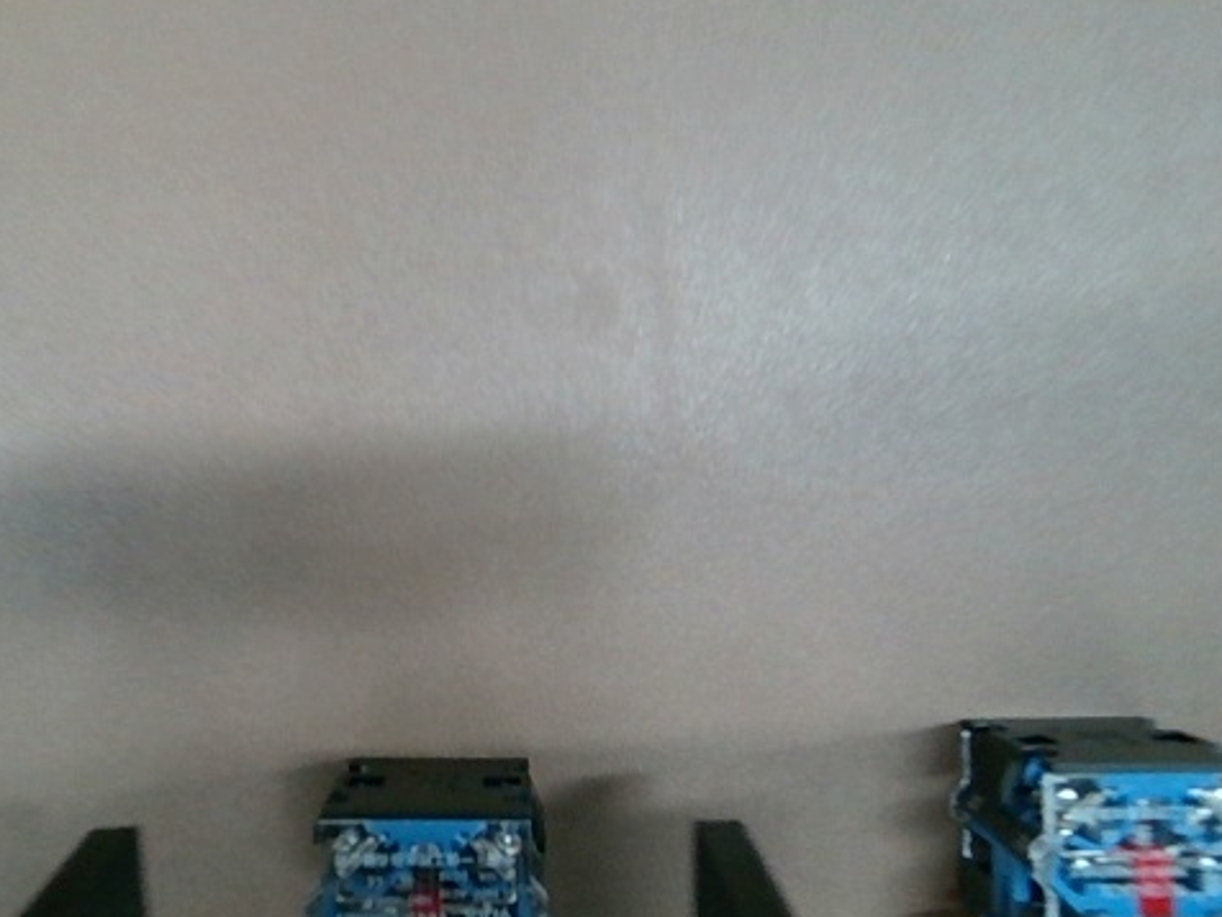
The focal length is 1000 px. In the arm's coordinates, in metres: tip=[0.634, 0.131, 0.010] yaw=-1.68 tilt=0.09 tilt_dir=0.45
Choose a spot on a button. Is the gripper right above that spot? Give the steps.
Button: pixel (430, 905)
Where the gripper would land: (418, 846)
Gap right in the image: about 0.003 m
Gap up in the image: about -0.004 m
Image right, in the arm's axes = (cos(yaw), sin(yaw)) = (cos(-1.68), sin(-1.68)) = (-0.109, -0.994)
Image up, in the arm's axes = (-sin(yaw), cos(yaw)) = (0.994, -0.109)
Move = gap right * image right + gap up * image up = 0.003 * (-0.109, -0.994) + (-0.004) * (0.994, -0.109) = (-0.004, -0.003) m
New position = tip + move = (0.634, 0.131) + (-0.004, -0.003) = (0.630, 0.128) m
Distance to move = sqrt((-0.004)^2 + (-0.003)^2) = 0.005 m
Lined up (within 0.02 m)? 0.005 < 0.02, so yes
